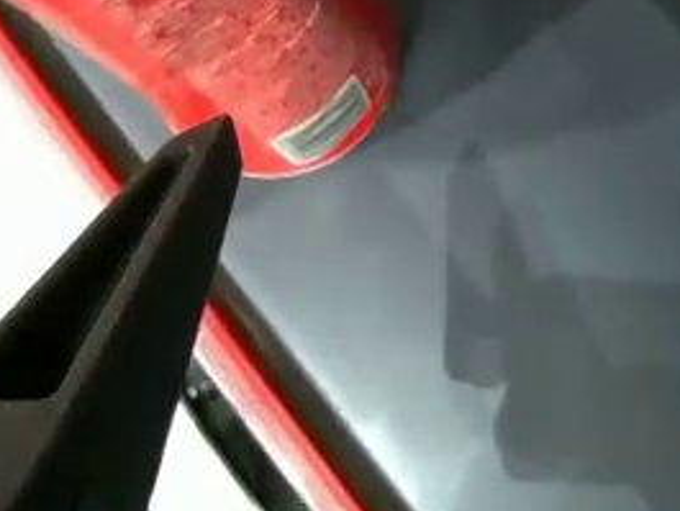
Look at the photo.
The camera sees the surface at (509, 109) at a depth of 237 millimeters.
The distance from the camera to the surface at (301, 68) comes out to 195 millimeters.
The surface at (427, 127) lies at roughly 241 millimeters from the camera.
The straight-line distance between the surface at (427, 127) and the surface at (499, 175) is 26 millimeters.
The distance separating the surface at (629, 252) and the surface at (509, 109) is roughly 54 millimeters.
